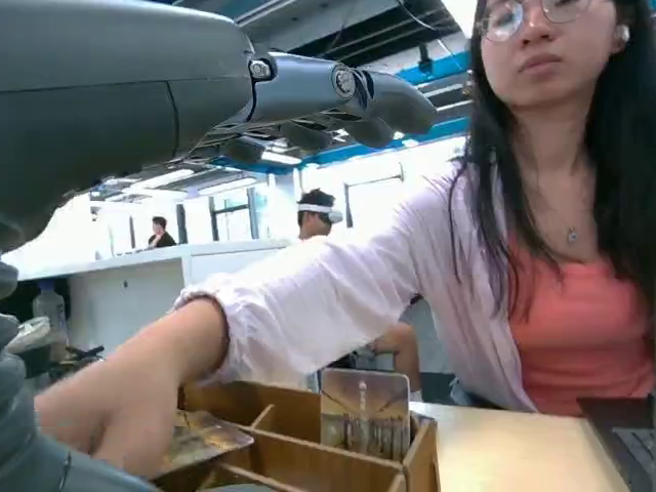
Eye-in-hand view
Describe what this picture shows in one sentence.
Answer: A woman in glasses and a light shirt over a coral top reaches into a divided wooden box holding cards, with dark robotic hands in the foreground and an office-like room behind her.
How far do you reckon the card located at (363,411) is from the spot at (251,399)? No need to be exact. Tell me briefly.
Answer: approx 87 mm
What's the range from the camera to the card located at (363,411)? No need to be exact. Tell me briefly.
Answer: Approximately 232 mm.
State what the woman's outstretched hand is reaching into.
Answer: Her hand is reaching into the divided brown box on the table.
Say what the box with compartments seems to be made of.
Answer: It seems to be made of wood.
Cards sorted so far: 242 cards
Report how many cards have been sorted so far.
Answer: 242 cards
